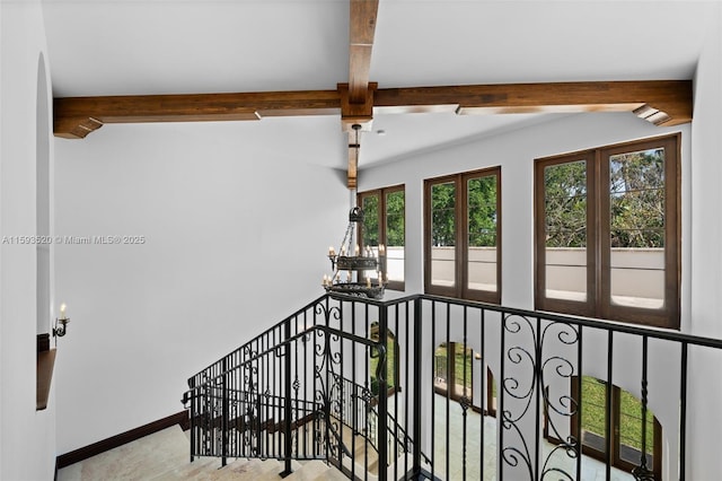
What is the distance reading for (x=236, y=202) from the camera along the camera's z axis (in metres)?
5.05

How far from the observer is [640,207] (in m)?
3.48

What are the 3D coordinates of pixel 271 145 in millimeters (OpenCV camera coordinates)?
(-1371, -1457, 4980)

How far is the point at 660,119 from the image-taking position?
2.93 m

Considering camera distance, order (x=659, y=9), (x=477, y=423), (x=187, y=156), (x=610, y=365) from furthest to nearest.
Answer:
(x=477, y=423) > (x=187, y=156) > (x=659, y=9) > (x=610, y=365)

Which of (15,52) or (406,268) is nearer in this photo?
(15,52)

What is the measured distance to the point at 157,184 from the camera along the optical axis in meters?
4.24

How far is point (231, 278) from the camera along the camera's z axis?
4980 mm

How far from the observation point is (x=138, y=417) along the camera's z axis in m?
3.97

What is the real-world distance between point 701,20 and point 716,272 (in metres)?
1.70

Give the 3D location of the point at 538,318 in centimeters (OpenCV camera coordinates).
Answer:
(84, 37, 155)

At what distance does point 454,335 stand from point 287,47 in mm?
4307

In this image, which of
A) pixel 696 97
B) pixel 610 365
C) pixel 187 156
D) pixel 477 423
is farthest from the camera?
pixel 477 423

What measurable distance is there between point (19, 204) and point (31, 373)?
929 millimetres

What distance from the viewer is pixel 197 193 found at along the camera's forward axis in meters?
4.62

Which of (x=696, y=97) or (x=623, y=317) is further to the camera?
(x=623, y=317)

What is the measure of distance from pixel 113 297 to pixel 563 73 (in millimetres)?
5212

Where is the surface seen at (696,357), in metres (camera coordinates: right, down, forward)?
(2.91, 1.01, 2.83)

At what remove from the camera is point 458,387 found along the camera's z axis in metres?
6.01

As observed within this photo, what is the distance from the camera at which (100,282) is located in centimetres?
380

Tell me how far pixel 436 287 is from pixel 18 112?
196 inches

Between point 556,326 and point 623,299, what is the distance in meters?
0.73

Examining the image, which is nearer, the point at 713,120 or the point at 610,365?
the point at 610,365
